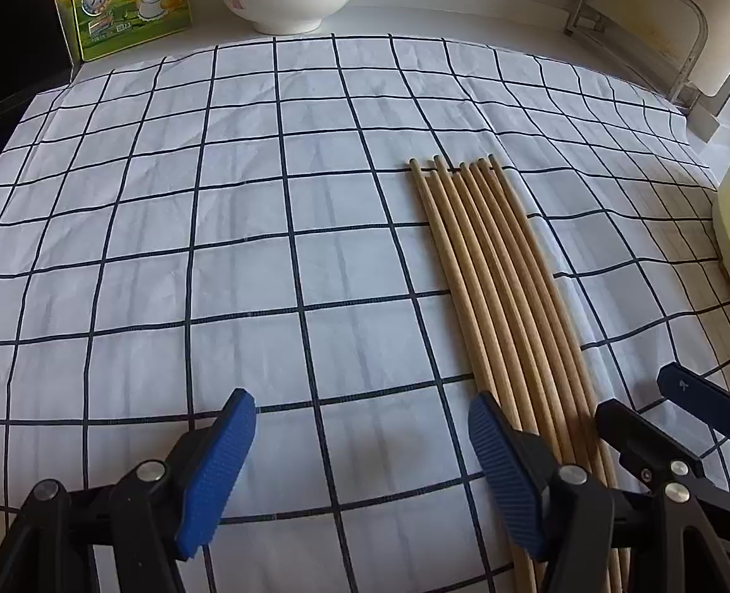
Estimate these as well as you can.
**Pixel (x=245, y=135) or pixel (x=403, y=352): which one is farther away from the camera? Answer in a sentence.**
Pixel (x=245, y=135) is further.

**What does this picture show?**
It shows a row of thin wooden sticks on a checked cloth, with black and blue gripper fingers in the foreground.

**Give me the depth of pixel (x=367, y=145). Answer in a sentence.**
It's roughly 0.212 metres from the lens.

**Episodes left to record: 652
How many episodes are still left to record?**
652 episodes

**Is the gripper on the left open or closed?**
Open

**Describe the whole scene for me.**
A table is covered with a white cloth marked with dark grid lines, and several thin wooden sticks lie side by side on it. Black gripper parts with blue pads reach in from the bottom and right edges. Along the back are the base of a white bowl, a green and yellow printed package and part of a metal frame.

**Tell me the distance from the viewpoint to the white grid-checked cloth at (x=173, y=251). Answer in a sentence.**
I'd say 0.162 metres.

